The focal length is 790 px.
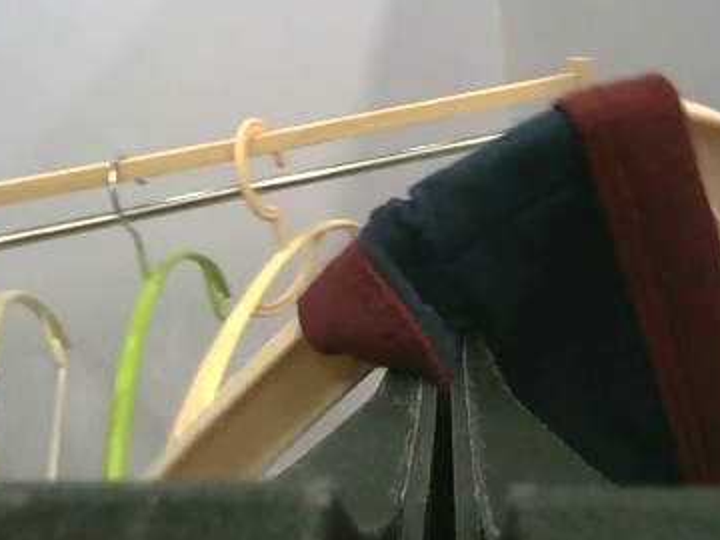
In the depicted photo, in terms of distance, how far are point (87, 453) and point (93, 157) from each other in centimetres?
28.5

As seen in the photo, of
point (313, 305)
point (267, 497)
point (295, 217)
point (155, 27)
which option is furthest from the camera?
point (295, 217)

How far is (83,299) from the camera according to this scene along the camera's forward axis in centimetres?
75.7

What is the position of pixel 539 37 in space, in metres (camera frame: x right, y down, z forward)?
(0.189, -0.246, 0.807)

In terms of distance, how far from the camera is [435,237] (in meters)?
0.125

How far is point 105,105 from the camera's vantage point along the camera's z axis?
725mm

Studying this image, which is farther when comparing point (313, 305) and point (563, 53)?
point (563, 53)

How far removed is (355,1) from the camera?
77.9 centimetres

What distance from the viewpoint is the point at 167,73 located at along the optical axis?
736 millimetres

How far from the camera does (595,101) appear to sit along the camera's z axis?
4.72 inches

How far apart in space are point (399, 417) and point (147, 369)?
0.730 m

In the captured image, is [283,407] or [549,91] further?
[549,91]

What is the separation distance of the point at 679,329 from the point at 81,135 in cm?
68.1

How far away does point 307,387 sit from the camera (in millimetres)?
129

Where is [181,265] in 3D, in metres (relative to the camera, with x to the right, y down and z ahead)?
(-0.170, -0.005, 0.780)

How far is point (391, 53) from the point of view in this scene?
2.644ft

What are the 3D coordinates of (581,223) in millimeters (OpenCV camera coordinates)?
(37, -8, 127)

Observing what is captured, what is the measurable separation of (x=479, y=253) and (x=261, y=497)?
0.308 ft

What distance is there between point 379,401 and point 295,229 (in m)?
0.714

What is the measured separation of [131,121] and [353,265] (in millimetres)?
660

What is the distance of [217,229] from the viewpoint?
786mm

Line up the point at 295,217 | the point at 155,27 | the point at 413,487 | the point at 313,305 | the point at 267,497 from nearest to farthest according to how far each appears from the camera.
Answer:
the point at 267,497, the point at 413,487, the point at 313,305, the point at 155,27, the point at 295,217
